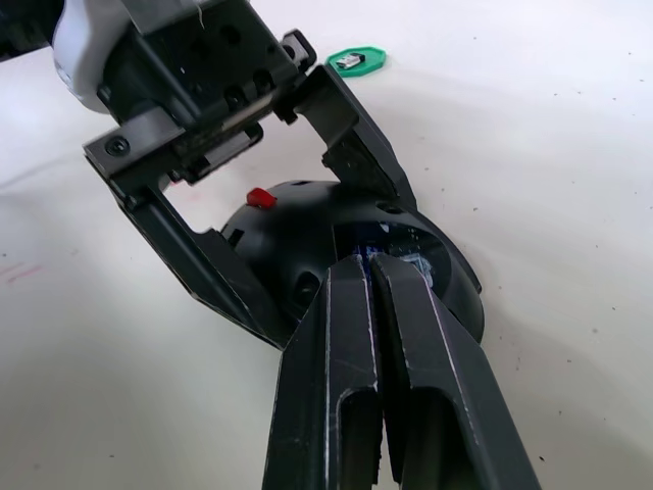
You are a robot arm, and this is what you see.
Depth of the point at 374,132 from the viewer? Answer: 5.9 inches
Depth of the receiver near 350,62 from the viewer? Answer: 11.5 inches
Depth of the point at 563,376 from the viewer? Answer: 4.4 inches
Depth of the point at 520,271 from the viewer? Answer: 5.5 inches
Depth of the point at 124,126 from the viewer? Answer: 4.3 inches
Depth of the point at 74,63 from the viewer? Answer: 4.5 inches
